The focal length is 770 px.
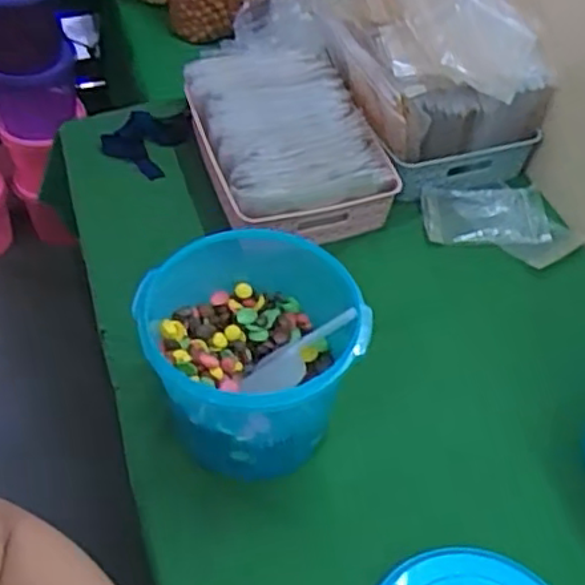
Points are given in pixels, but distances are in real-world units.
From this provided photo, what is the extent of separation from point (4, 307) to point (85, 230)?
727 millimetres

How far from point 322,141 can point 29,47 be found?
32.16 inches

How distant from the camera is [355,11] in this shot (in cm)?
107.7

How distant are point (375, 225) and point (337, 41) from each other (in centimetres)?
28.1

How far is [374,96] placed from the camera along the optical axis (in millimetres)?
1038

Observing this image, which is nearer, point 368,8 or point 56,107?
point 368,8

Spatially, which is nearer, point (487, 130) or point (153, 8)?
point (487, 130)

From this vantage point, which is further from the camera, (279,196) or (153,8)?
(153,8)

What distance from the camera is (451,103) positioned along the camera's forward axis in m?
1.01

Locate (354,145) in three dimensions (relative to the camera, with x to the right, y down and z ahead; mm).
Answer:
(83, -197, 1033)

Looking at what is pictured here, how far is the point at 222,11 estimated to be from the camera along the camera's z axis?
56.52 inches

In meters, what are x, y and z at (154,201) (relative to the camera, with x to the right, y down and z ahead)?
(-0.198, -0.131, 1.104)

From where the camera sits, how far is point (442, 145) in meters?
1.03

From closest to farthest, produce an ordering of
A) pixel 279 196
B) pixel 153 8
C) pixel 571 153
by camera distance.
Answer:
1. pixel 279 196
2. pixel 571 153
3. pixel 153 8

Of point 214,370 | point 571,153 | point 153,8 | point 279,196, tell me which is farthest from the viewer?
point 153,8

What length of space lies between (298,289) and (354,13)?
1.534ft

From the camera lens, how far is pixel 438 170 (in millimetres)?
1054

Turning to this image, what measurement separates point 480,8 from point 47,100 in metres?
1.06

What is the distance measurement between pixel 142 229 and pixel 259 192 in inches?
9.20

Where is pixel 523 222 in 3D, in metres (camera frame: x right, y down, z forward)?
(0.313, -0.095, 1.050)

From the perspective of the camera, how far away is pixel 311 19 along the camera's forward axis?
3.827 ft

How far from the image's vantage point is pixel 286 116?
1.05m

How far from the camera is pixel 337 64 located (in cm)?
109.0
